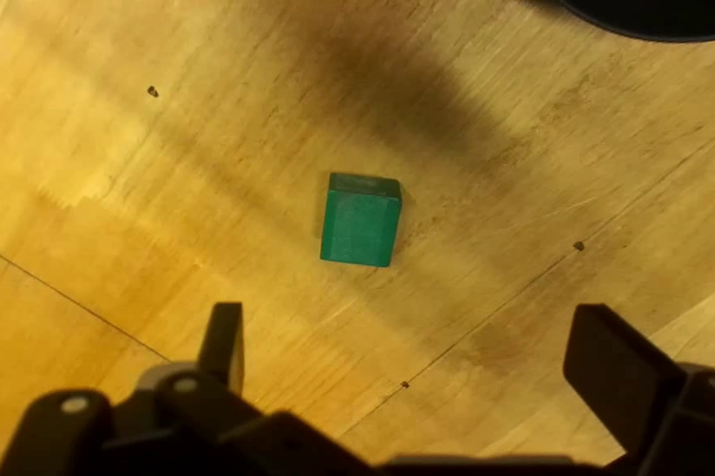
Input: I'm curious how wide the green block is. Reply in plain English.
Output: The green block is roughly 3.7 cm across.
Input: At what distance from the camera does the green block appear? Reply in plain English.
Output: The range from the camera to the green block is 30.5 cm.
